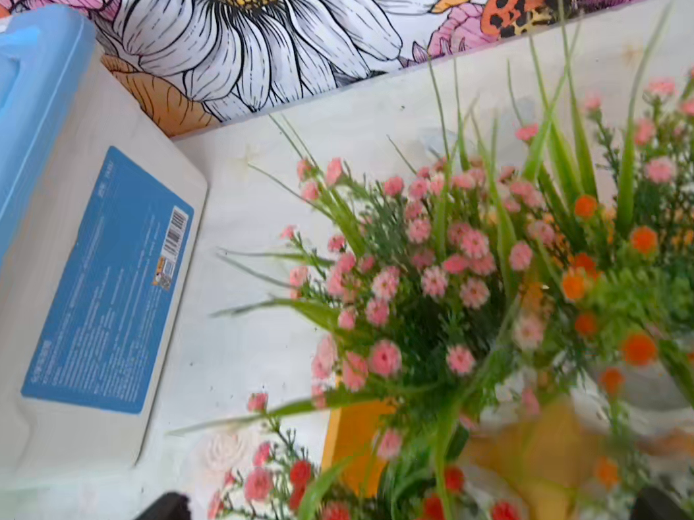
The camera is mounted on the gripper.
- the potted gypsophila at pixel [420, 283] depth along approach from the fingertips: 95 millimeters
